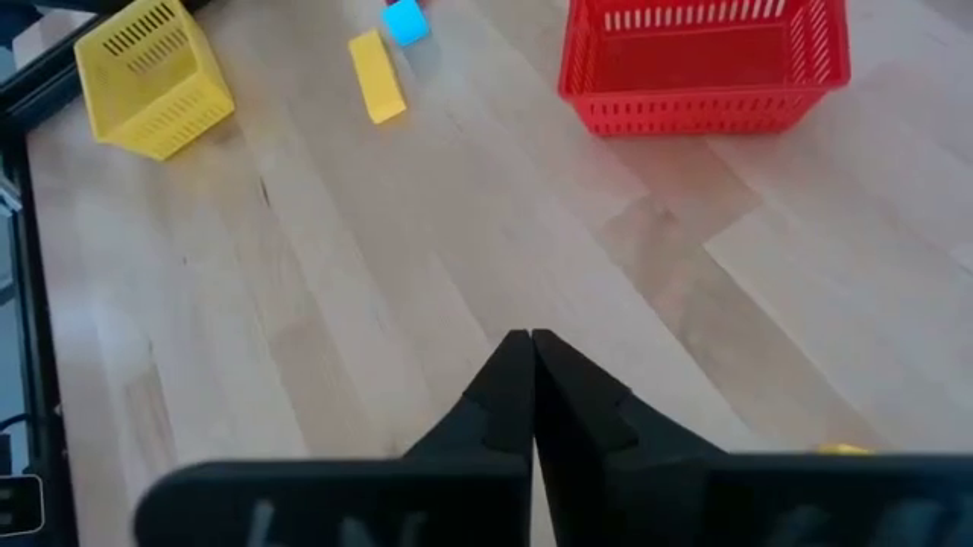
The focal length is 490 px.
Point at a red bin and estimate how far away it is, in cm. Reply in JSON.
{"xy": [703, 67], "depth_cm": 33.4}
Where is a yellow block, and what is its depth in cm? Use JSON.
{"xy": [374, 75], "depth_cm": 40.5}
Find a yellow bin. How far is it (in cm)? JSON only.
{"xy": [152, 76], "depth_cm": 49.7}
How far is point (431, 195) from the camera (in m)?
0.36
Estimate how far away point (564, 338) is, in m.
0.29
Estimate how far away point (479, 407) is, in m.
0.07
